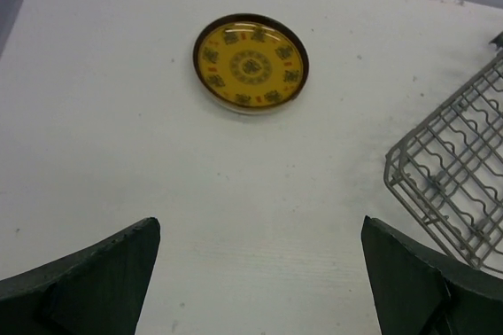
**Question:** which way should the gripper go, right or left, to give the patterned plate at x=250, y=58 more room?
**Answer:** Right.

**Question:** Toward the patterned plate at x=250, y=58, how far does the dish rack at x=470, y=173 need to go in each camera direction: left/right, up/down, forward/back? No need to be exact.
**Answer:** 30 cm left, 15 cm up and 1 cm back.

